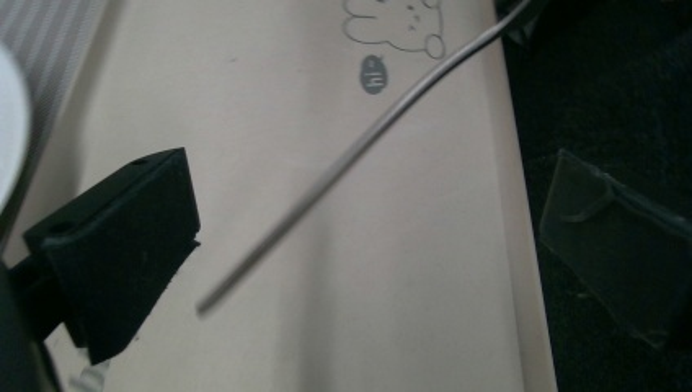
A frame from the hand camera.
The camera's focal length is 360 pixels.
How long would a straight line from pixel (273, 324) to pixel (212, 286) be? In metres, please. approximately 0.037 m
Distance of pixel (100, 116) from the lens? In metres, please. approximately 0.214 m
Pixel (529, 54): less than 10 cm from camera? no
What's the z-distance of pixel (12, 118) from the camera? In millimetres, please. approximately 185 mm
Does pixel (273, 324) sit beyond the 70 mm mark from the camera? yes
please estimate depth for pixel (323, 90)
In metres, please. approximately 0.228 m
